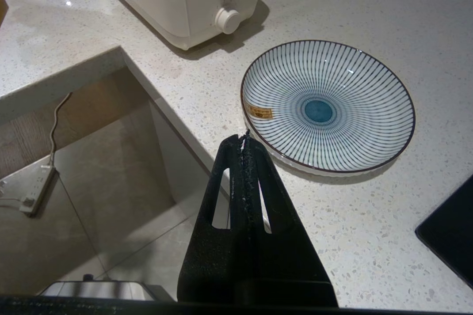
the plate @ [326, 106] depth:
33.0 cm.
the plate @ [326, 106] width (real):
18.3 cm.
